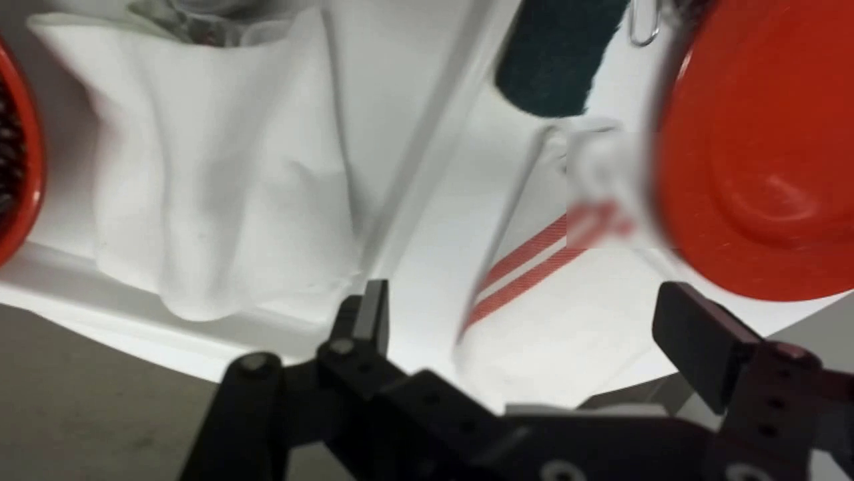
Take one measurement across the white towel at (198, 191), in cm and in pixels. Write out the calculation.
Real size: about 14.4 cm
Endpoints: (180, 43), (215, 318)
Size in pixels = sqrt((215 - 180)^2 + (318 - 43)^2) = 277 px
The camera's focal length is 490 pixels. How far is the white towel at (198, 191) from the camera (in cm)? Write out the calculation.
Distance from the camera = focal length * real size / size in pixels = 490 * 14.4 / 277 = 25.5 cm
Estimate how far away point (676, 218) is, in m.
0.29
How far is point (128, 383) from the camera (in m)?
1.21
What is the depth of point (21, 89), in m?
0.18
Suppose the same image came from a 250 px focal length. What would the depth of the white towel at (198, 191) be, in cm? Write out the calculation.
Distance from the camera = focal length * real size / size in pixels = 250 * 14.4 / 277 = 13.0 cm
